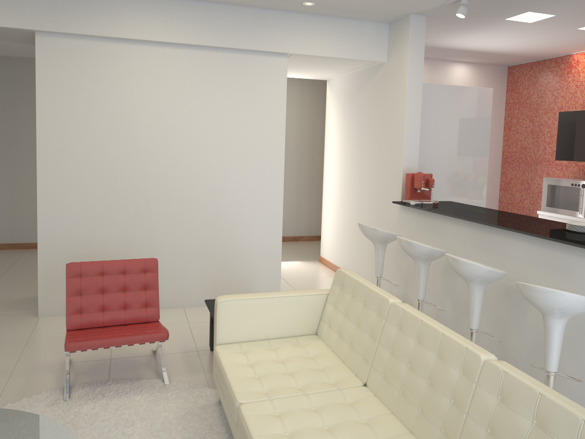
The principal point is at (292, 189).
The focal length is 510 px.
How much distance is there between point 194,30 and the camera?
511 cm

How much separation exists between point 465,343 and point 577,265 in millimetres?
1559

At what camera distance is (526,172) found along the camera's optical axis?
26.0 feet

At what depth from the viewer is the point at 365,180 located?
6304 millimetres

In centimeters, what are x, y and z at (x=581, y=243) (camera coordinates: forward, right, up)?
(322, 184, -34)

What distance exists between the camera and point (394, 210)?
221 inches

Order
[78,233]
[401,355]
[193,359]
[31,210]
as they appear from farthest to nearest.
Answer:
[31,210] → [78,233] → [193,359] → [401,355]

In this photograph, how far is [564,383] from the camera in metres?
3.42

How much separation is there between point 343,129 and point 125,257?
11.0ft

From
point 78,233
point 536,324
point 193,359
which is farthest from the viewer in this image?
point 78,233

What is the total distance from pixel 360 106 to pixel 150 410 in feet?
14.4

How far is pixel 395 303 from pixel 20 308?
4.23 m

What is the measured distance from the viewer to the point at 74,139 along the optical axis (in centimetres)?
495

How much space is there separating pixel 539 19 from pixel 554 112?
242cm

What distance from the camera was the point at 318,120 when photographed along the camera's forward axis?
30.7ft

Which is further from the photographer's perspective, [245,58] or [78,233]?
[245,58]

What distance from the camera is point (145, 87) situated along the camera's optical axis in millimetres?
5108

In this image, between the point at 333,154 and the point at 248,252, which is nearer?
the point at 248,252

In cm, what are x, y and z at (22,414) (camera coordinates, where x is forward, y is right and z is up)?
(250, -134, -111)

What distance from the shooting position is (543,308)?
298 centimetres

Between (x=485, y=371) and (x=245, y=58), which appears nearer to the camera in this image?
(x=485, y=371)

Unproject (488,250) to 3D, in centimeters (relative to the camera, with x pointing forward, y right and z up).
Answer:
(415, 161, -50)

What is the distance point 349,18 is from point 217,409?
4192mm
